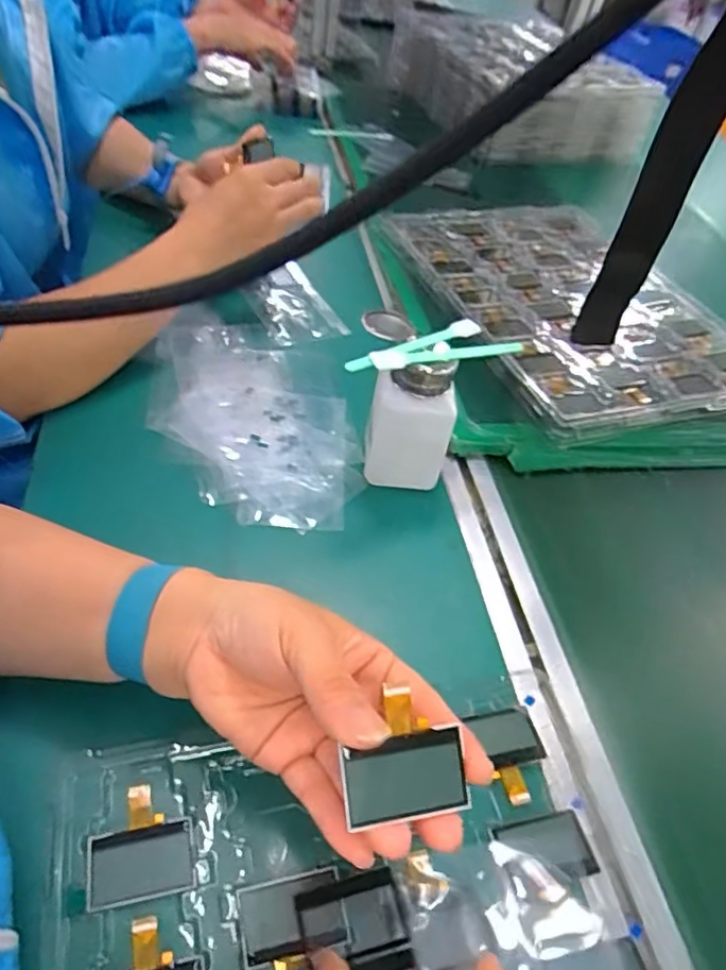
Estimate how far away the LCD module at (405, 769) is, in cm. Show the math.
Endpoints: (405, 687), (405, 823)
Physical span ≈ 4.9 cm
Span in pixels = 823 − 687 = 136 px
Focal length ≈ 600 px
Distance from the camera = focal length × physical span / span in pixels = 600 × 4.9 / 136 = 21.6 cm
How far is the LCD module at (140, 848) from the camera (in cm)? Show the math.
Endpoints: (141, 784), (141, 901)
Physical span ≈ 5.4 cm
Span in pixels = 901 − 784 = 117 px
Distance from the camera = focal length × physical span / span in pixels = 600 × 5.4 / 117 = 27.7 cm
